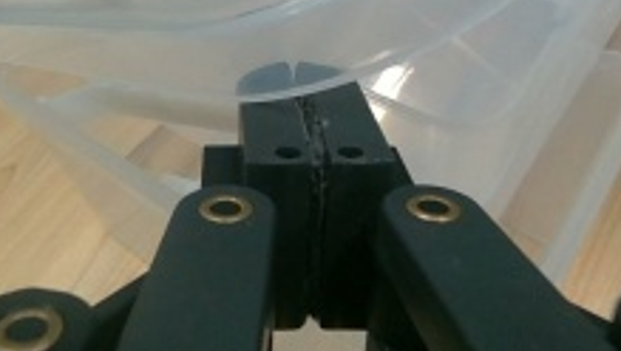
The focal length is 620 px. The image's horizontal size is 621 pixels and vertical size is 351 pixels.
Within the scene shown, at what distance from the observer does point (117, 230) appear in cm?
25.7

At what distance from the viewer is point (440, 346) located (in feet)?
0.213

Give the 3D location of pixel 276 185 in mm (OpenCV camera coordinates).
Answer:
(-5, 1, 87)

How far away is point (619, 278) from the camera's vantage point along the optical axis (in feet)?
0.775

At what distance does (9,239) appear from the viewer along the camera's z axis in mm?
266

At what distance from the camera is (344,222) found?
8.9cm

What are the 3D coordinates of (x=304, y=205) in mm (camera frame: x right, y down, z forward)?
(-1, 4, 88)

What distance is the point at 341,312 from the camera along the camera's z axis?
0.304ft

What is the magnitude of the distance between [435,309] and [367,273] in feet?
0.082

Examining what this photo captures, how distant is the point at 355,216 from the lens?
0.089m

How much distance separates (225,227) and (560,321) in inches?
1.44

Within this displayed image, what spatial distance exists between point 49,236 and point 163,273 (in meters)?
0.223

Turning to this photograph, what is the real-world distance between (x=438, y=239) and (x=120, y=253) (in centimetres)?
20.9

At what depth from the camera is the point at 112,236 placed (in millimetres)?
262

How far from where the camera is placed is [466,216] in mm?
79

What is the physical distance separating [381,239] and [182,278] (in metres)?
0.027

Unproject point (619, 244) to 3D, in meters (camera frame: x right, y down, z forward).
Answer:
(0.114, 0.025, 0.244)

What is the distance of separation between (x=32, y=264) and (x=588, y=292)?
8.61 inches
